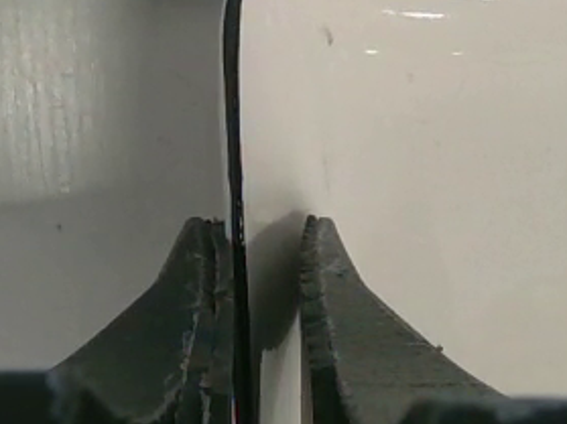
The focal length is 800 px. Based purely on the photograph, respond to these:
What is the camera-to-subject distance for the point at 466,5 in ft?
0.587

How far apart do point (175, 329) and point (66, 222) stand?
0.255 feet

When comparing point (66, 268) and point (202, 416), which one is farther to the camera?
point (66, 268)

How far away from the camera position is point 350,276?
0.113 meters

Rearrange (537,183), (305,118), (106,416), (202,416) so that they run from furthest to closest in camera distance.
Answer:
(537,183) > (305,118) > (202,416) > (106,416)

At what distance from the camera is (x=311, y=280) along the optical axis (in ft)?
0.365

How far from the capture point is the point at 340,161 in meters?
0.169

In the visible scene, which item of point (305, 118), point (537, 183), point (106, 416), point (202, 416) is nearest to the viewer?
point (106, 416)

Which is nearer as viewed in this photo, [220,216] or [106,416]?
[106,416]

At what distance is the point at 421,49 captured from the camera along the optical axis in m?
0.176

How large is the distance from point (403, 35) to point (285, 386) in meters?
0.080

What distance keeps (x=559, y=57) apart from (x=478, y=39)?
0.085 feet

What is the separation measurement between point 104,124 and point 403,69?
0.215ft

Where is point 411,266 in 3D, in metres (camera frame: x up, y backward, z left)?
(-0.012, -0.181, -0.029)

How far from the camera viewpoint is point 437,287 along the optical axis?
185mm

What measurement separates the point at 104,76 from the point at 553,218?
11.3 cm

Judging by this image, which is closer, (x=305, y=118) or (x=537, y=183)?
(x=305, y=118)

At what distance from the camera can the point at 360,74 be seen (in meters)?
0.169

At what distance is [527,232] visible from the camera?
0.639 ft

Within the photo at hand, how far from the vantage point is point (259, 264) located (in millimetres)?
141

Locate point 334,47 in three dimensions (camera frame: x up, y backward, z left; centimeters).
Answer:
(3.4, -16.5, -1.1)

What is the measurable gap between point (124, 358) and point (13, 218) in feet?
0.273

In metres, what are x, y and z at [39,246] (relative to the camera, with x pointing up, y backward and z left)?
(-0.007, -0.161, 0.049)
